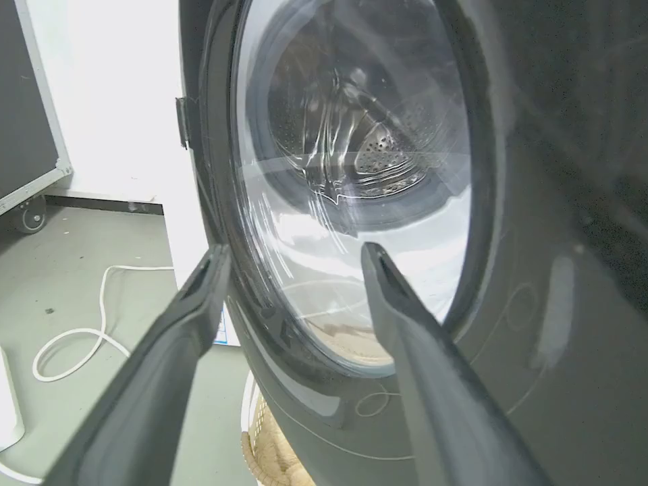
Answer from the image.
Q1. In terms of depth, which comes first from the camera: the surface at 30,457 or the surface at 96,146?
A1. The surface at 30,457.

Q2. In terms of depth, which comes first from the camera: the surface at 150,312 or the surface at 140,142?
A2. The surface at 150,312.

Q3. What depth does the camera see the surface at 152,251 at?
A3. Around 0.954 metres.

Q4. What's the depth of the surface at 23,63 in this frame?
A4. Around 0.808 metres.

